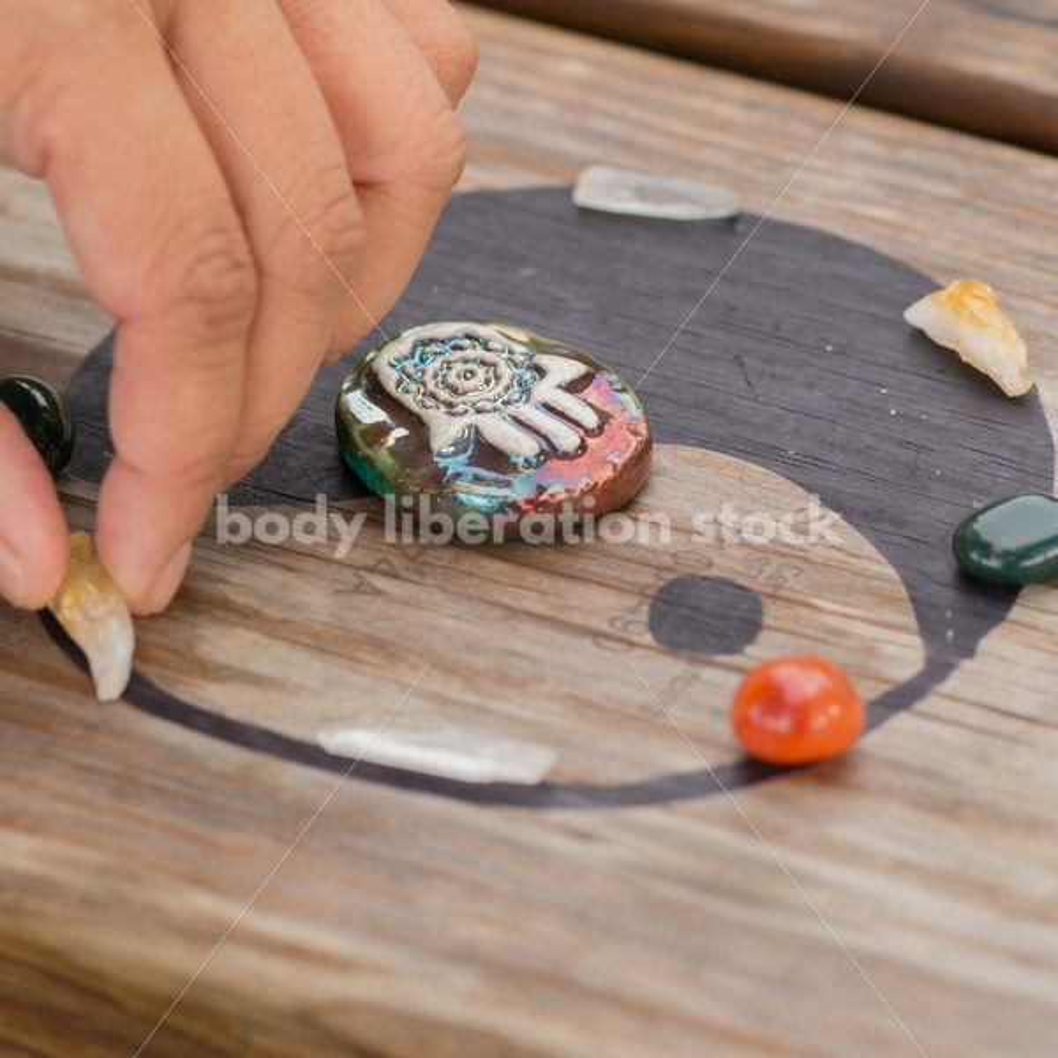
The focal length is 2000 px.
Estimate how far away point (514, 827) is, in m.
0.243
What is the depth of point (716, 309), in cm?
32.7
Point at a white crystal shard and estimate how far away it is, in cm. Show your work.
Position in the image: (441, 752)
Endpoints: (316, 736), (551, 764)
Apparent size = sqrt((551 - 316)^2 + (764 - 736)^2) = 237 px
Real size ≈ 3.0 cm
Distance from the camera = focal length * real size / apparent size = 2000 * 3.0 / 237 = 25.3 cm
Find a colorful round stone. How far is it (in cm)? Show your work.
Position in the image: (492, 425)
Endpoints: (341, 404), (648, 450)
Apparent size = sqrt((648 - 341)^2 + (450 - 404)^2) = 310 px
Real size ≈ 4.5 cm
Distance from the camera = focal length * real size / apparent size = 2000 * 4.5 / 310 = 29.0 cm
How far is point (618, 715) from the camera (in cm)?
25.6
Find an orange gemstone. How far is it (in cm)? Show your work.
Position in the image: (797, 711)
Endpoints: (732, 713), (864, 709)
Apparent size = sqrt((864 - 732)^2 + (713 - 709)^2) = 132 px
Real size ≈ 1.7 cm
Distance from the camera = focal length * real size / apparent size = 2000 * 1.7 / 132 = 25.8 cm
